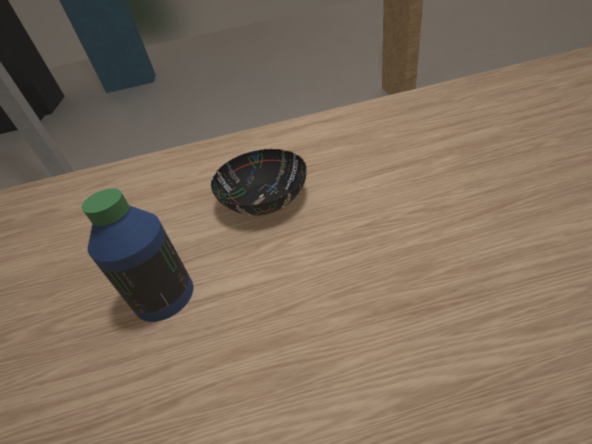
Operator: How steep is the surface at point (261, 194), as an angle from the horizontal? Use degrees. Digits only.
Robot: 0
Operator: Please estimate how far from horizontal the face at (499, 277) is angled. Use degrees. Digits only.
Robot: 0
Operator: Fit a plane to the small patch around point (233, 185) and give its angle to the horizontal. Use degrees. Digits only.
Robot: 47
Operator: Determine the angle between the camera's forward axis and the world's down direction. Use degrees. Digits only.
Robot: 49
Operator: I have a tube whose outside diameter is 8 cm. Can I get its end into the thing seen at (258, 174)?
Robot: Yes.
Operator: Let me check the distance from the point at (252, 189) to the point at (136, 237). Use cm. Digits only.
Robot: 20
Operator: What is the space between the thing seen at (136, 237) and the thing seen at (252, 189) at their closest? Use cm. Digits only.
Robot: 8
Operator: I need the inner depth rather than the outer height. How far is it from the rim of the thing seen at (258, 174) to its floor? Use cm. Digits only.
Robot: 4
